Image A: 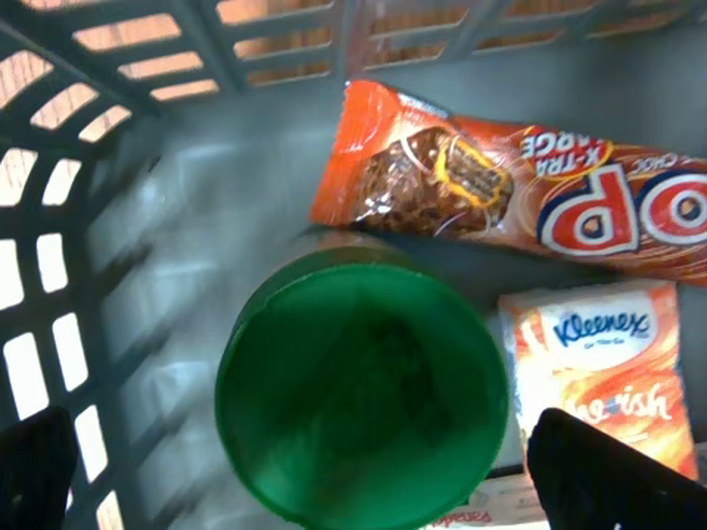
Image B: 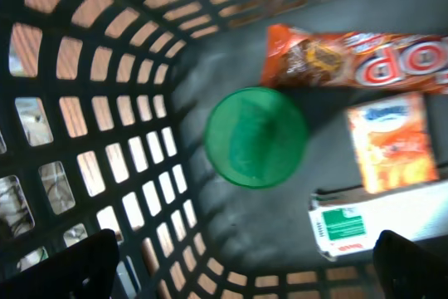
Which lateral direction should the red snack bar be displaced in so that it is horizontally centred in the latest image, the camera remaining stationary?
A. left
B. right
A.

